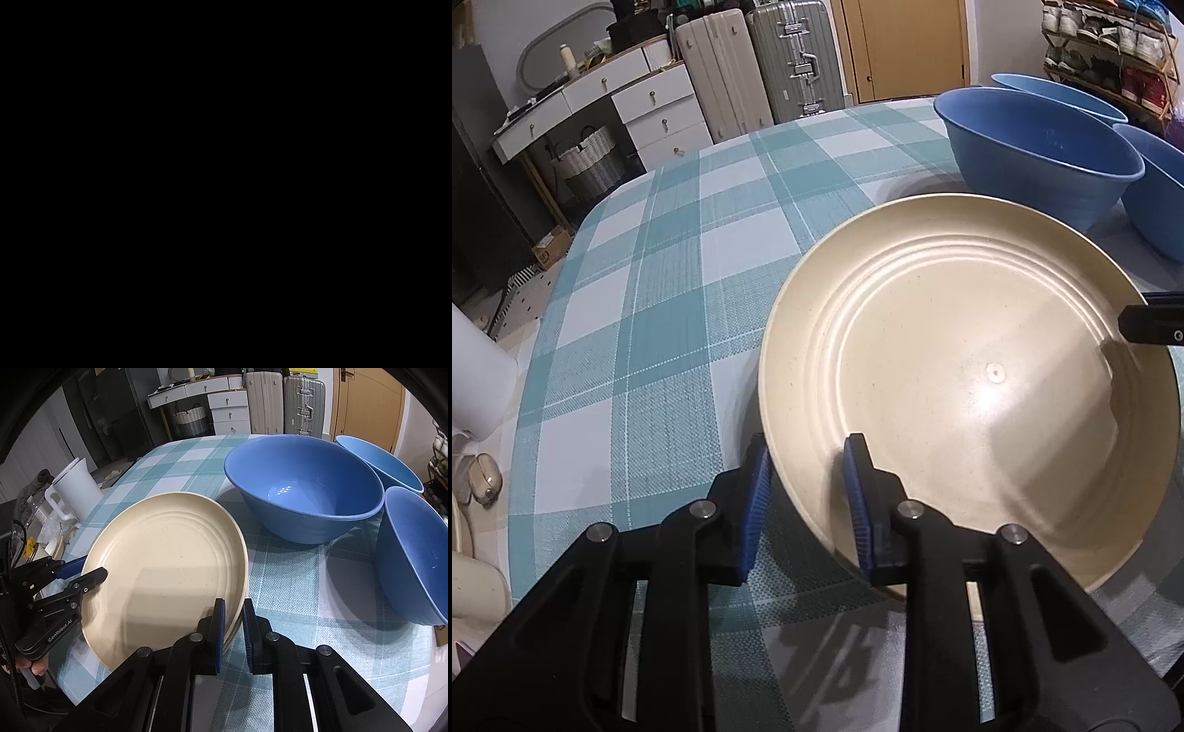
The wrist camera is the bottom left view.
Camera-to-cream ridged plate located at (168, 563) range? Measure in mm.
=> 168 mm.
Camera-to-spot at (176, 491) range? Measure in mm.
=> 290 mm.
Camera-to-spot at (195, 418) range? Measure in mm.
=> 1354 mm.
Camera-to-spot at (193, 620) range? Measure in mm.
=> 137 mm.
